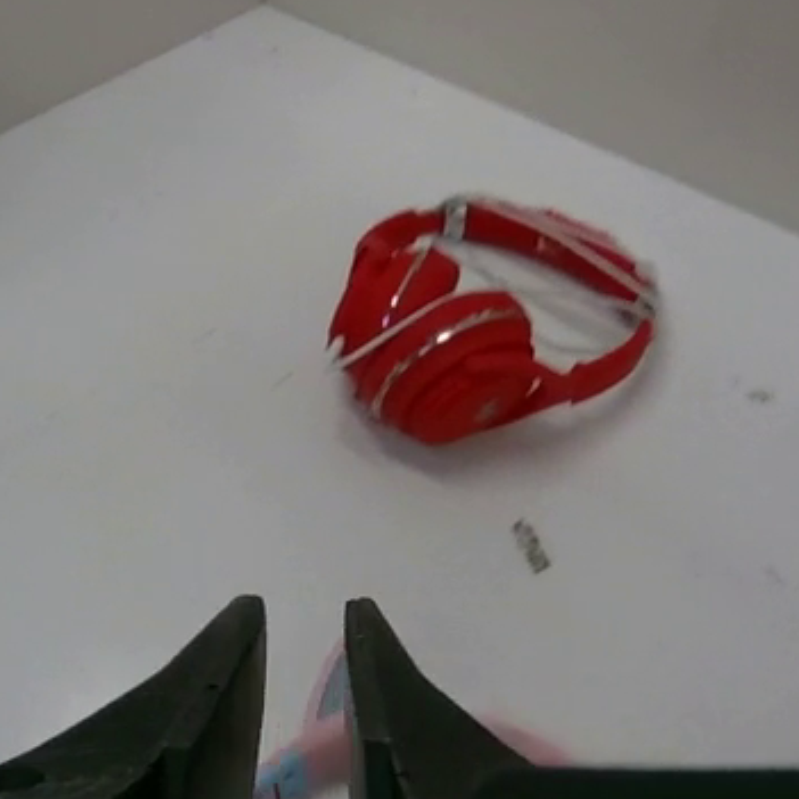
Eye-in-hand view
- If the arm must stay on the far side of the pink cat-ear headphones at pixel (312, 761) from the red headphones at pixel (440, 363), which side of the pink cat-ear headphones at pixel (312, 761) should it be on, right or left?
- left
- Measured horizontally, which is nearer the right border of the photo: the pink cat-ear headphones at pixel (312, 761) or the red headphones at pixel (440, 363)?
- the red headphones
